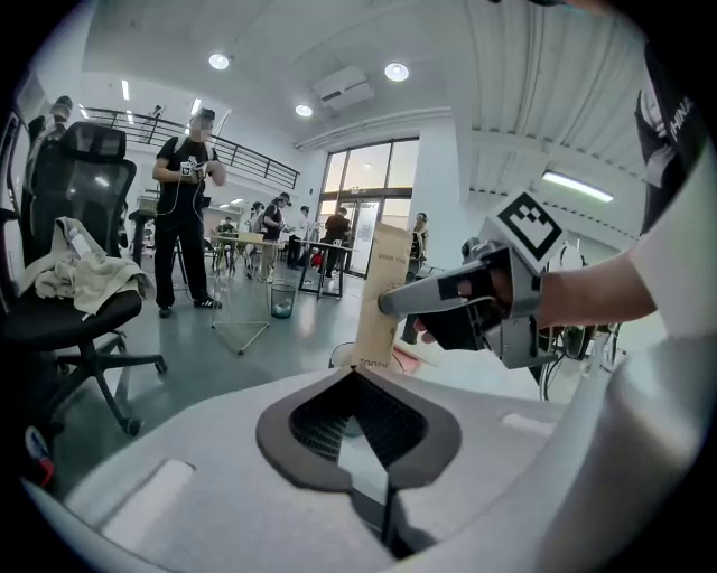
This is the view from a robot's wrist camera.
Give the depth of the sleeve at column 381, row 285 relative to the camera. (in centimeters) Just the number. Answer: 16.9
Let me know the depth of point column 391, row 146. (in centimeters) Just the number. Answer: 426.6
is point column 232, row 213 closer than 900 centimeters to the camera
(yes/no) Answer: yes
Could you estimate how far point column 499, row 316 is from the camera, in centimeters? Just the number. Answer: 12.7
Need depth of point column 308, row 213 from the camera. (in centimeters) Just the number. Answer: 572.6
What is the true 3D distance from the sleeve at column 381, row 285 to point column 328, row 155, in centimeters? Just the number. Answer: 733.9
